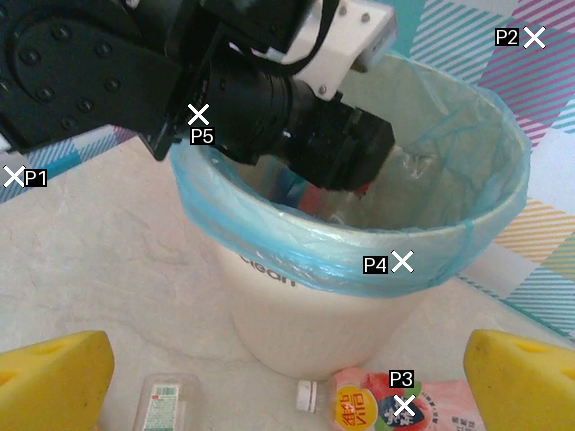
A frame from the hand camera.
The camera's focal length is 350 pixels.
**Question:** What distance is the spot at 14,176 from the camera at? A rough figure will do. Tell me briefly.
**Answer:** About 64 centimetres from the camera.

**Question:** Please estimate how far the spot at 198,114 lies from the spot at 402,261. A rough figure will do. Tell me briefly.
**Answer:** 14 centimetres

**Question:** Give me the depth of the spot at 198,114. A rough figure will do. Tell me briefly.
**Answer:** Estimated at 17 centimetres.

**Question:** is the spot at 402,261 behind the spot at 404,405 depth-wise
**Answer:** No

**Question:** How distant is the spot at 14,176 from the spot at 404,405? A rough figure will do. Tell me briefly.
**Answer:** Roughly 73 centimetres.

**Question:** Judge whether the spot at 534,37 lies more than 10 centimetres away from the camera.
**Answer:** Yes

